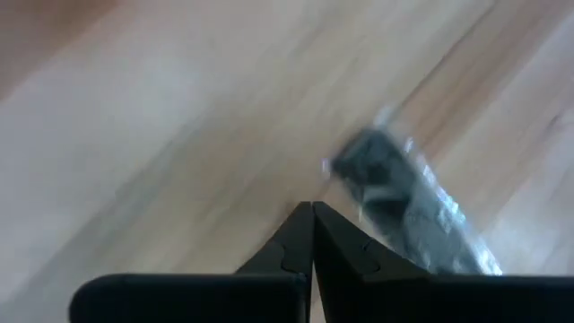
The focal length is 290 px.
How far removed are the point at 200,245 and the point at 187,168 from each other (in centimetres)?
2.9

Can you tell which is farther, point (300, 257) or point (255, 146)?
point (255, 146)

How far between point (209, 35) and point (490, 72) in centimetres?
12.5

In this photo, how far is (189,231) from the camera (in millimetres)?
105

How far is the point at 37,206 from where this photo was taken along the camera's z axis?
93mm

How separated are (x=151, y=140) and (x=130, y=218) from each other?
2.8cm

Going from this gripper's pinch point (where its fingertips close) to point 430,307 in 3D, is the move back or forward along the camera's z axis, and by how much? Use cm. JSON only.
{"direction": "back", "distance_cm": 7.4}

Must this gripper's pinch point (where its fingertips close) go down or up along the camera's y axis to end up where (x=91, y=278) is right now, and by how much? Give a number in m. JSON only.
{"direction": "down", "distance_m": 0.020}

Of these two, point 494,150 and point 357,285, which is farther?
point 494,150

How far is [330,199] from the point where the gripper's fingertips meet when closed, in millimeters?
12

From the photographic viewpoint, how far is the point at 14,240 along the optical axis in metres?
0.09

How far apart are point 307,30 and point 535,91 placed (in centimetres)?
11.9

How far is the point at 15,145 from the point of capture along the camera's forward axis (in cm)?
9.0

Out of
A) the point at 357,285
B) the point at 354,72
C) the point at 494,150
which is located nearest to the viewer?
the point at 357,285

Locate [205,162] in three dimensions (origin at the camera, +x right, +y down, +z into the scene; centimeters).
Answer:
(-3.0, -0.1, 10.5)

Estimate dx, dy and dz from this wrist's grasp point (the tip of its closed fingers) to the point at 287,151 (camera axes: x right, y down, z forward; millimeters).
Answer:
(-11, -24, 3)

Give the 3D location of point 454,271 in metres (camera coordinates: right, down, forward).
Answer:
(0.079, 0.051, 0.137)

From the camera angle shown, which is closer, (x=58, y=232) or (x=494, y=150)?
(x=58, y=232)

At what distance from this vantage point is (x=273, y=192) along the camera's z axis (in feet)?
0.37

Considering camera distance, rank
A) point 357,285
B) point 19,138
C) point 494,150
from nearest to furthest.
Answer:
point 357,285 → point 19,138 → point 494,150

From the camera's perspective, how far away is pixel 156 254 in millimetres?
103

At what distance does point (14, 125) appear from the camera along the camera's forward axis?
89 mm

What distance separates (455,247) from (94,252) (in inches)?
5.89

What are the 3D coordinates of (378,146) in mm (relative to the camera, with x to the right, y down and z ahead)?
(38, -7, 122)

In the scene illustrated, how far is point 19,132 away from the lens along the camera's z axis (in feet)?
0.29

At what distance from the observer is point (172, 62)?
0.326 feet
